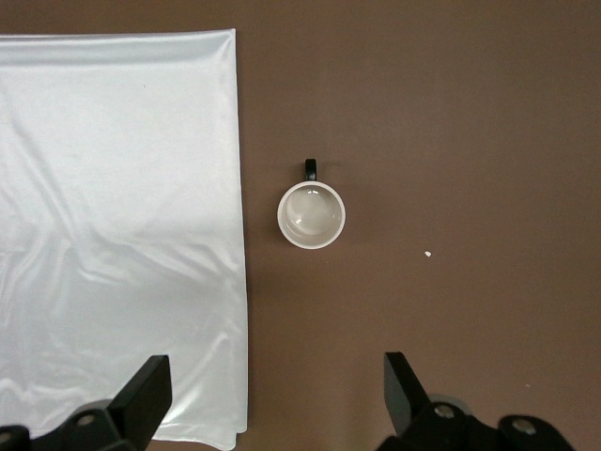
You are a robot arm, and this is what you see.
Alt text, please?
A mug sits beside a folded white cloth on a brown surface, with black gripper parts at the bottom edge.
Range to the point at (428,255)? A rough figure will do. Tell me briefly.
Roughly 60 cm from the viewpoint.
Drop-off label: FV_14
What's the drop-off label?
The drop-off label is FV_14.
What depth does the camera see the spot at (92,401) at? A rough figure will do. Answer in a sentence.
The camera is 65 cm from the spot at (92,401).
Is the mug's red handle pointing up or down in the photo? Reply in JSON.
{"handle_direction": "up", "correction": "the handle is black, not red"}
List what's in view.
Mug, white cloth, brown surface, black gripper parts, small white speck
